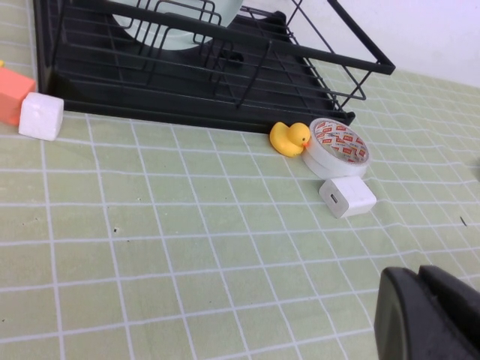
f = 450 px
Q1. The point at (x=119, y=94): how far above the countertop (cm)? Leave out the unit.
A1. 2.6

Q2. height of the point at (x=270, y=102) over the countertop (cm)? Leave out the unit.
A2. 2.4

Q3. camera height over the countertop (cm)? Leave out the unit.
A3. 33.2

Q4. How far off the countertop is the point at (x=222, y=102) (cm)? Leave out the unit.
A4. 3.4

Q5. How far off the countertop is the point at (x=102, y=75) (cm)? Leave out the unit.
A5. 2.9

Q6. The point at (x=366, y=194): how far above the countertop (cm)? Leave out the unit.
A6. 2.7

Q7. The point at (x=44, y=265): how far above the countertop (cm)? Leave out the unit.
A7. 0.0

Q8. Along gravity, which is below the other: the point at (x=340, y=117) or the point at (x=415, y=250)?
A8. point at (x=415, y=250)

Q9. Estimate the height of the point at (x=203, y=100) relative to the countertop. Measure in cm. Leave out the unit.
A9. 3.1

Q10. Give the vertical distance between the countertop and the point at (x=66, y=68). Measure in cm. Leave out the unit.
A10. 3.4

